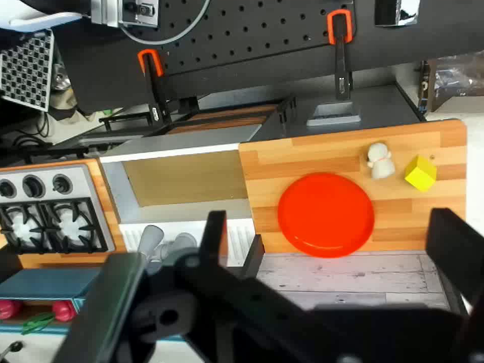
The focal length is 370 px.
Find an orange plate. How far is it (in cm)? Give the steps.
Position in the image: (325, 210)
Edges: (278, 215), (374, 215)
Apparent span = 374 - 278 = 96 px
Real span ~ 18.6 cm
Distance from the camera = focal length * real span / apparent span = 370 * 18.6 / 96 = 71.7 cm
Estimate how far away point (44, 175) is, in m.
0.882
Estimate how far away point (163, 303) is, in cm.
11.1
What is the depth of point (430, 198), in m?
0.671
